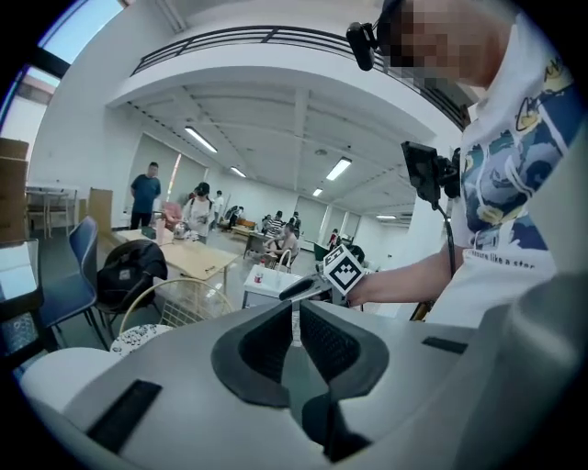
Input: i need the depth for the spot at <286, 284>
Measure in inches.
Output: About 49 inches
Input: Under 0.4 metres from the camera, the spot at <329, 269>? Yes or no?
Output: Yes
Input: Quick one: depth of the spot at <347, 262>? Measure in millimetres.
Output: About 258 millimetres
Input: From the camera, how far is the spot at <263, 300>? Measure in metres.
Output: About 1.10 metres
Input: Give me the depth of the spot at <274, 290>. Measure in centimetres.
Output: About 110 centimetres
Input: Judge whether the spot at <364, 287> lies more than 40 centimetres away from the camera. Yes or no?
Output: No
